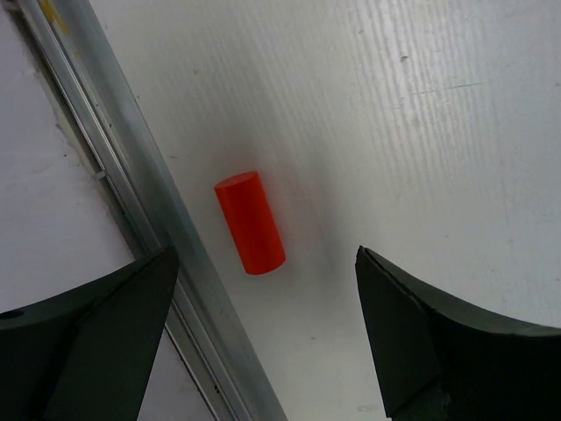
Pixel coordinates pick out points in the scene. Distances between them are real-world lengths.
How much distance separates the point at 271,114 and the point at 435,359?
0.454 ft

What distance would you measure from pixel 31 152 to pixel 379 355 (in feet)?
0.683

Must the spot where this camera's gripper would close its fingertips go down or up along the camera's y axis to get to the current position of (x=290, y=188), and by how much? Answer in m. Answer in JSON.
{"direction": "up", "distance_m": 0.032}

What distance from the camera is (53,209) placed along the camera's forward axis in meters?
0.204

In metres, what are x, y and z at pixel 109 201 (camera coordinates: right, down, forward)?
(-0.100, -0.008, 0.199)

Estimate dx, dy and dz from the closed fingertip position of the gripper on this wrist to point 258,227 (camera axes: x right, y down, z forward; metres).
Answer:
(-0.005, -0.011, 0.026)

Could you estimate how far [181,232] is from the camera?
0.206m

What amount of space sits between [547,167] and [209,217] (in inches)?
7.10

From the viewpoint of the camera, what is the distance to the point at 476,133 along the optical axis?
169mm

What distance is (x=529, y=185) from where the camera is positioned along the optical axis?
17.5 centimetres

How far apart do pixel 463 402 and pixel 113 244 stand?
19.8cm

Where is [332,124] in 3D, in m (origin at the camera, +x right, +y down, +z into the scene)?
(0.026, -0.046, 0.175)

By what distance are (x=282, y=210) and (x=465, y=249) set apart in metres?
0.104

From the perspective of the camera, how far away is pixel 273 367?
0.233 metres

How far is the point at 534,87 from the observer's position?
16.0cm

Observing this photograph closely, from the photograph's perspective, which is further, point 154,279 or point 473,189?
point 473,189

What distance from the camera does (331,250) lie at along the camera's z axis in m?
0.199

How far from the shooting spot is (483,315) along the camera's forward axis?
77 mm

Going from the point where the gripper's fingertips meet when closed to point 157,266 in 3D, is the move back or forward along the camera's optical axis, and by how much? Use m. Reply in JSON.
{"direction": "back", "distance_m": 0.027}

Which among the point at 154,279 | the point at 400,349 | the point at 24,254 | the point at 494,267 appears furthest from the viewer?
the point at 24,254

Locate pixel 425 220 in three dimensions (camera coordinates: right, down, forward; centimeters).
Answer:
(7.9, 0.3, 18.7)

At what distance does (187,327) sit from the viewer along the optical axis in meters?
0.227

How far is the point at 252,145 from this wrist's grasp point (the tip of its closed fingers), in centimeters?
6.5

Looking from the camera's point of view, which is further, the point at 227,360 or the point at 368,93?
the point at 227,360

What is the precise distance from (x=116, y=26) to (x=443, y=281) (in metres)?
0.224

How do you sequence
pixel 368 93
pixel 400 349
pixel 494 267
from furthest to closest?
pixel 494 267
pixel 368 93
pixel 400 349

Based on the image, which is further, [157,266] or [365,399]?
[365,399]
